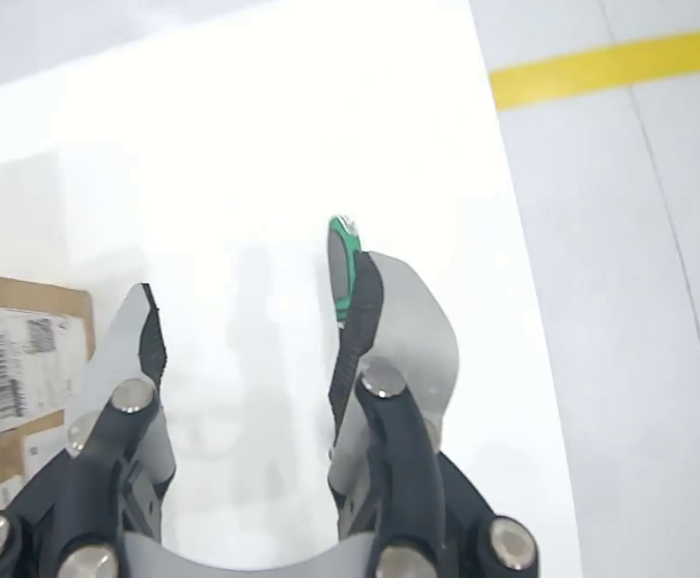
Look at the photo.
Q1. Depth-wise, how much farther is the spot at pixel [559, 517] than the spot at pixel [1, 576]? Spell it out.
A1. Twenty-nine centimetres.

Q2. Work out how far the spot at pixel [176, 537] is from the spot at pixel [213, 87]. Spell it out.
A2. Thirty-nine centimetres.

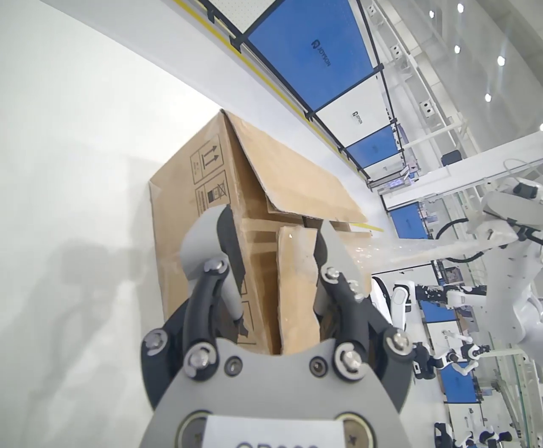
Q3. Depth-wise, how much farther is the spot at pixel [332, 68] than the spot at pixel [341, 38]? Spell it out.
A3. Thirty-three centimetres.

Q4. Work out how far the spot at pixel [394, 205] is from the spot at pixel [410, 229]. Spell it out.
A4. Ninety centimetres.

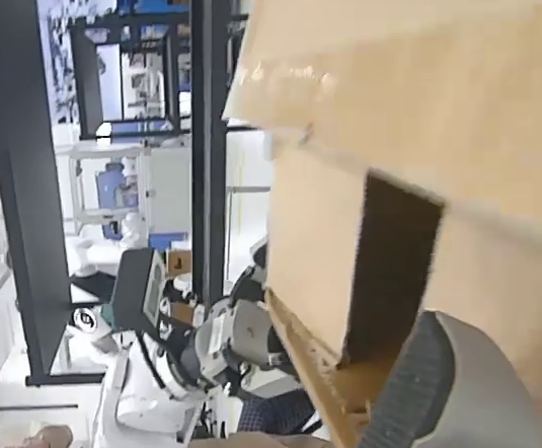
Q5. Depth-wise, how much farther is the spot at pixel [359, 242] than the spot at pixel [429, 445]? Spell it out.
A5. Sixteen centimetres.

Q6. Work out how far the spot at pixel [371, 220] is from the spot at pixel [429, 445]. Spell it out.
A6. Sixteen centimetres.

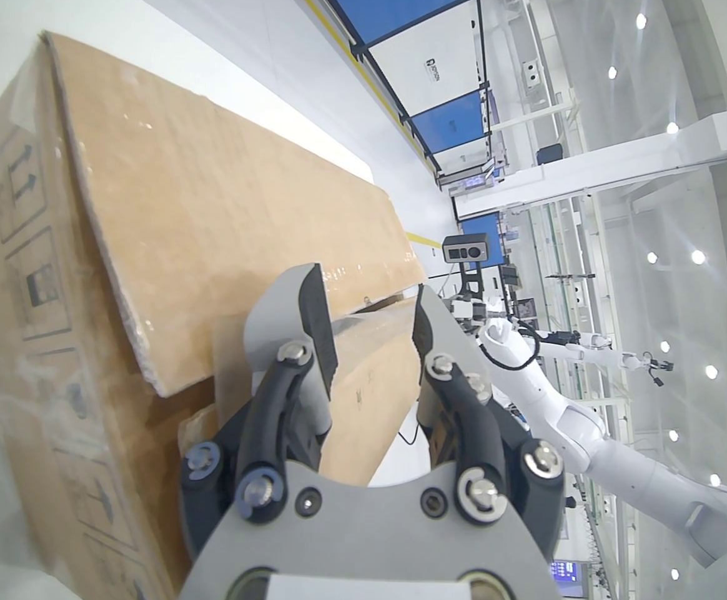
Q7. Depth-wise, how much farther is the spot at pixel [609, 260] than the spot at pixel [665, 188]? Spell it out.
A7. Ninety-five centimetres.

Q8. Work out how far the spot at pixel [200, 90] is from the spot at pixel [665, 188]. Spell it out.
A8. Seven hundred seventy-six centimetres.

